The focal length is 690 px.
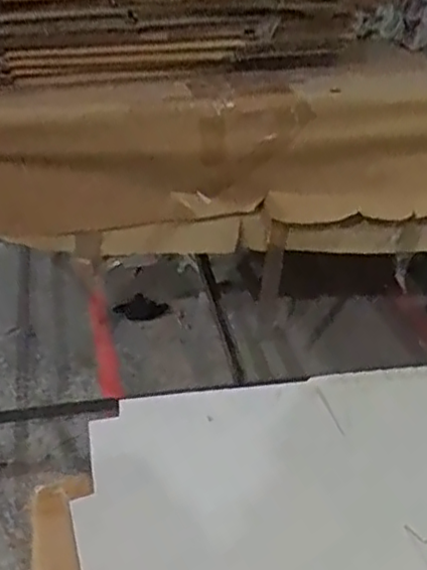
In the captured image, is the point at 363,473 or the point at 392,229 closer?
the point at 363,473

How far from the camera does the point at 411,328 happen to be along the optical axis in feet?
7.057

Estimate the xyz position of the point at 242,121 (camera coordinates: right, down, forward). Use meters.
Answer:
(0.046, -0.263, 1.161)

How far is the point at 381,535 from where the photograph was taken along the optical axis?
1.712 feet

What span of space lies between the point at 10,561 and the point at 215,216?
0.859m

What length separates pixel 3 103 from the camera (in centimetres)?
114.1

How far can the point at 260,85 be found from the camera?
1.220 meters

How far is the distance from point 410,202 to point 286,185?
0.248 meters

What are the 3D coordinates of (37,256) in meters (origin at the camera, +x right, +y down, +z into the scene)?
(-0.510, -0.081, 2.001)

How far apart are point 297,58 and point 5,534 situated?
1112 mm

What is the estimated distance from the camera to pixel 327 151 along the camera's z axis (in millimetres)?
1192

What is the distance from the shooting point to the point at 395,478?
1.804 feet

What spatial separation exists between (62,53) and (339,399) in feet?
3.214

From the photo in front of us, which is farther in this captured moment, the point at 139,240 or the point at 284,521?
the point at 139,240

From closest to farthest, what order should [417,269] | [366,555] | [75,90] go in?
[366,555], [75,90], [417,269]

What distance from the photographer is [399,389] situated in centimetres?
64.6

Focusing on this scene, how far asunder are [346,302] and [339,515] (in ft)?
5.515

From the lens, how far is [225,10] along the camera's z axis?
4.046 feet

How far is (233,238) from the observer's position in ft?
4.270

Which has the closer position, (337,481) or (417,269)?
(337,481)

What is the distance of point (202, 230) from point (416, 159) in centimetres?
39.4

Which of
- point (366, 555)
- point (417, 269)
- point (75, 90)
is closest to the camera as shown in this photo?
point (366, 555)

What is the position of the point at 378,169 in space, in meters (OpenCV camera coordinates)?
(0.286, -0.197, 1.244)
